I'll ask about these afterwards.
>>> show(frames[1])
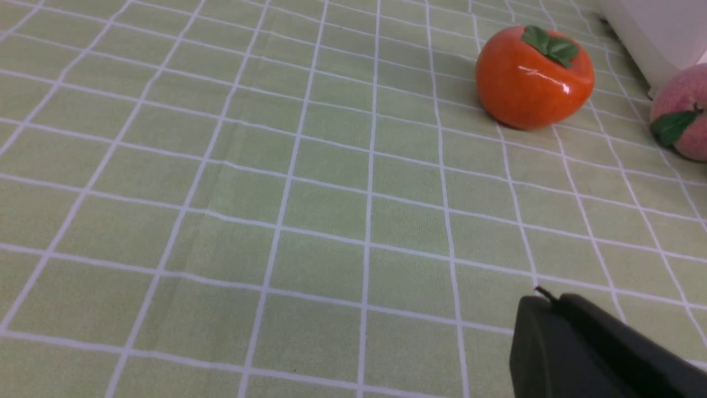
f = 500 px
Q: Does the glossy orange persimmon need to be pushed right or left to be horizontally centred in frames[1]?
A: left
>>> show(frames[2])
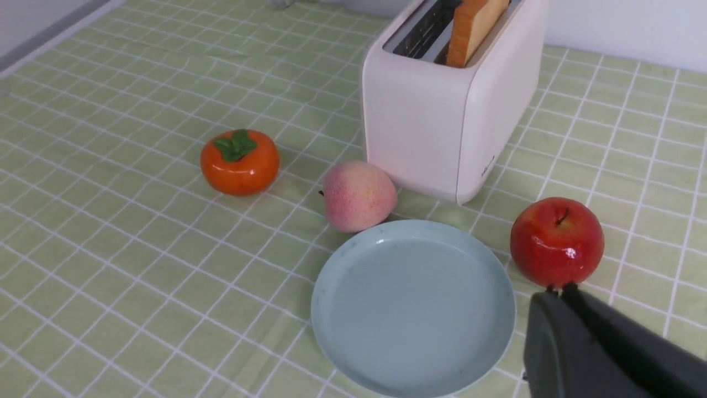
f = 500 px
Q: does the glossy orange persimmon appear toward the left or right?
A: left
